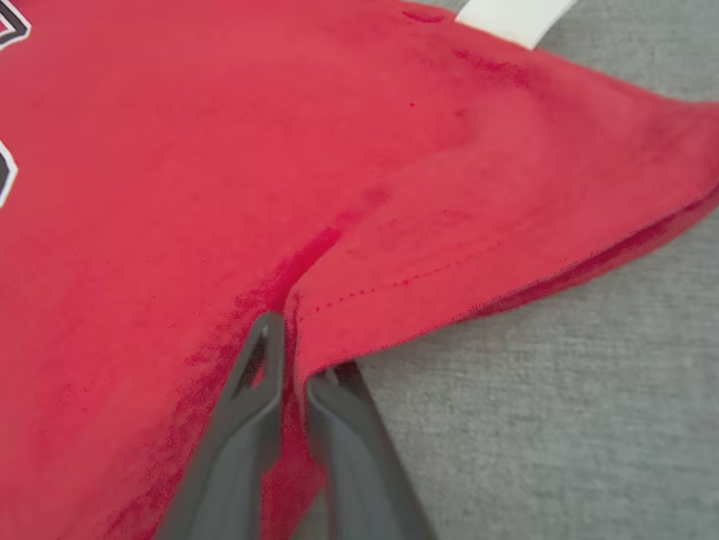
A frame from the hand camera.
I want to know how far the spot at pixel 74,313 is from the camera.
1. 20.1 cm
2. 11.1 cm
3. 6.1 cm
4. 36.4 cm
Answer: 2
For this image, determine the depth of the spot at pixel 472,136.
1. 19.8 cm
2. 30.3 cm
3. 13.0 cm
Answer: 3
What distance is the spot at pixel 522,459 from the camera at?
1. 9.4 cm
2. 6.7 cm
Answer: 1
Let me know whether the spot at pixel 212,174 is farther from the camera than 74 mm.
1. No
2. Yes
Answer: 2
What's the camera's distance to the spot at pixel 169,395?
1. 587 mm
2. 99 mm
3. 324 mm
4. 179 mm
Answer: 2
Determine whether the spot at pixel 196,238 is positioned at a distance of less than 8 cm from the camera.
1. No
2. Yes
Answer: 1
